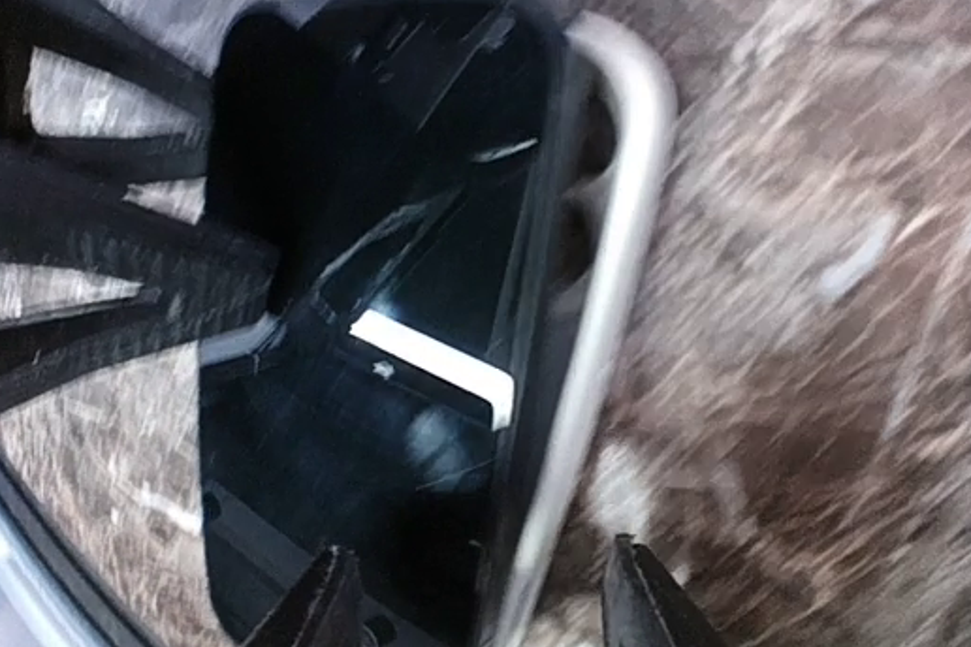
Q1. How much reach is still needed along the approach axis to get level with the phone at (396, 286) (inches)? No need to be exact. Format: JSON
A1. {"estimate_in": 1}

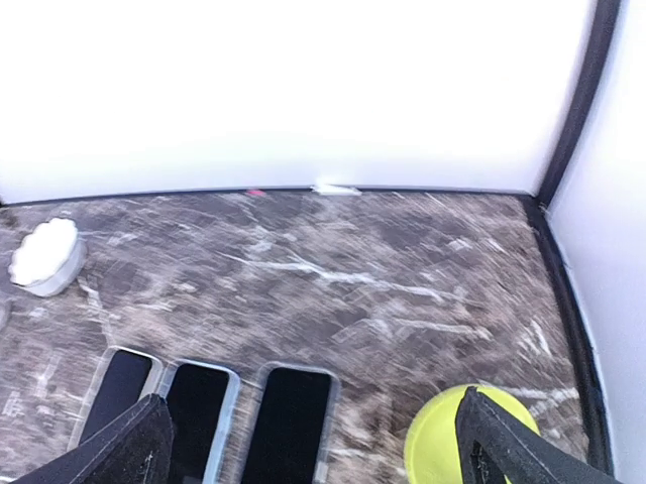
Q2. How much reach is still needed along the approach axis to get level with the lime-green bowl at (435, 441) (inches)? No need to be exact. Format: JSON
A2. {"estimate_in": 3}

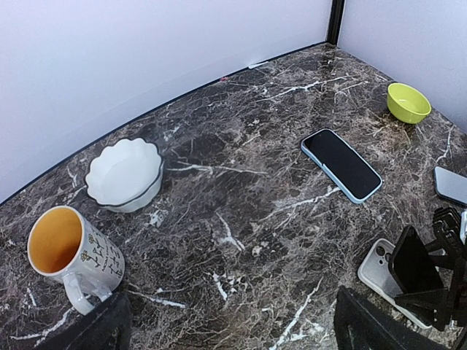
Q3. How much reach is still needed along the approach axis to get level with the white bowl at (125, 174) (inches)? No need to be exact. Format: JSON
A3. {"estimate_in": 12}

